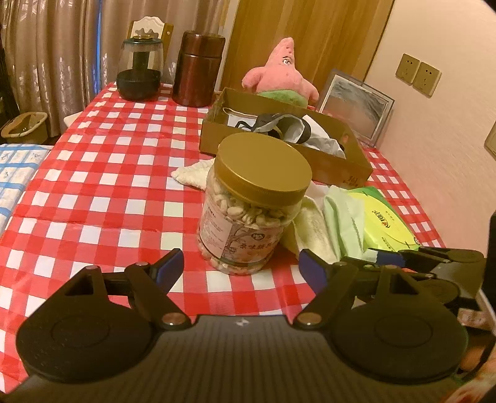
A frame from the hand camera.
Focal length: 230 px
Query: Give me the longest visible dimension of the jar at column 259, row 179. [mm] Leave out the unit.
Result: 161
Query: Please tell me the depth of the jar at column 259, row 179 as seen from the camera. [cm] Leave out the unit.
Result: 18.6
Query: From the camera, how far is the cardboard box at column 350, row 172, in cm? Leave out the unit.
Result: 40.8
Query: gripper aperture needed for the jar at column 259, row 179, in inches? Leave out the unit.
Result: 3.4
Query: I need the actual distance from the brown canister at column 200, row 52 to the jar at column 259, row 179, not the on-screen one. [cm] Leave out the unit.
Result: 44.0
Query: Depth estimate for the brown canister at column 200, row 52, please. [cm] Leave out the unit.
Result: 46.2
